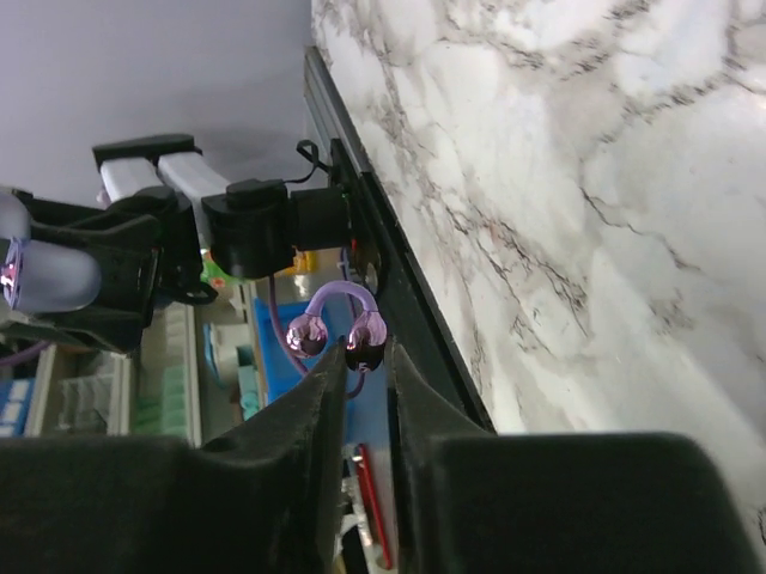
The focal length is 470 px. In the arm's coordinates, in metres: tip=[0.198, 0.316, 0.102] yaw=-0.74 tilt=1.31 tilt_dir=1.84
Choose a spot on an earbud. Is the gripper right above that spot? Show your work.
Earbud: at (306, 335)
Spot straight below the gripper: (597, 316)
Offset right in the picture ≈ -0.003 m
Offset up in the picture ≈ 0.007 m (as if seen from straight overhead; perspective puts the point's pixel below the landing spot)
Picture right, in the arm's axes = (cos(yaw), sin(yaw)) = (cos(-0.74), sin(-0.74)) = (0.738, -0.674)
Picture up, in the arm's axes = (-sin(yaw), cos(yaw)) = (0.674, 0.738)
Move = offset right · picture right + offset up · picture up = -0.003 · (0.738, -0.674) + 0.007 · (0.674, 0.738) = (0.003, 0.007) m
New position = tip + move = (0.198, 0.316) + (0.003, 0.007) = (0.201, 0.323) m
Length of the move = √(0.003² + 0.007²) = 0.008 m
Lined up (within 0.02 m)? 0.008 < 0.02, so yes
